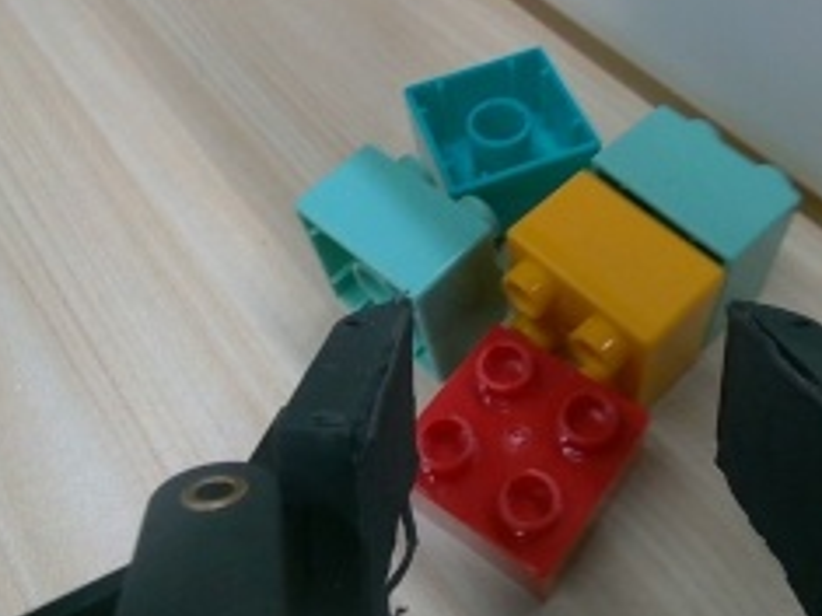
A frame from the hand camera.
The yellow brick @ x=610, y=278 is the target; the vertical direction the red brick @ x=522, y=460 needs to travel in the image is up.
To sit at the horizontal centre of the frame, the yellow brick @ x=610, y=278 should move left.
